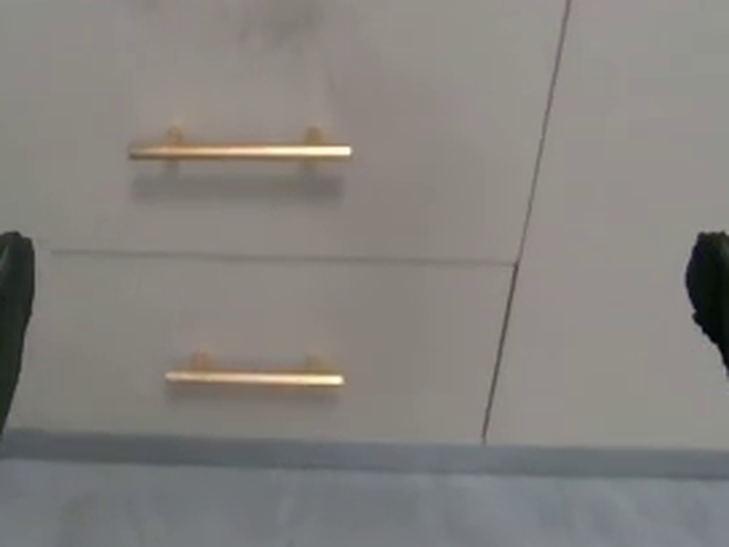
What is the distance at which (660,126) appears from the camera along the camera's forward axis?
1.852ft

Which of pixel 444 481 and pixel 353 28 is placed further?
pixel 444 481

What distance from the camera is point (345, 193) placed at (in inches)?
23.25

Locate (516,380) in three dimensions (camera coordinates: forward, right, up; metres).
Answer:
(0.720, 0.122, -0.087)

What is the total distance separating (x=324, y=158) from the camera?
564 mm

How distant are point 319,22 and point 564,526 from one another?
0.50 metres

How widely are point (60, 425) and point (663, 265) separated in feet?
1.69

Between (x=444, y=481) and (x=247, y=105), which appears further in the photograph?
(x=444, y=481)

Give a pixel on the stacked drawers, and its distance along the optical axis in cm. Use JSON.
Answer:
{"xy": [241, 92], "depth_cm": 53.6}

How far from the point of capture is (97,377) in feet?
2.31

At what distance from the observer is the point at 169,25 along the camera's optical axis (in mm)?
504

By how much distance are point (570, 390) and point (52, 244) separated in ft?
1.40

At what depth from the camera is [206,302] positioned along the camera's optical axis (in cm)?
65.3

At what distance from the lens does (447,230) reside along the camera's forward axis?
0.61m

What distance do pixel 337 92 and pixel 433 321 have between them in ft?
0.69

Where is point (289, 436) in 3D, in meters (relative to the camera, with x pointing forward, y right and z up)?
(0.773, -0.067, -0.145)

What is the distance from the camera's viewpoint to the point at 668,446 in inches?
31.49
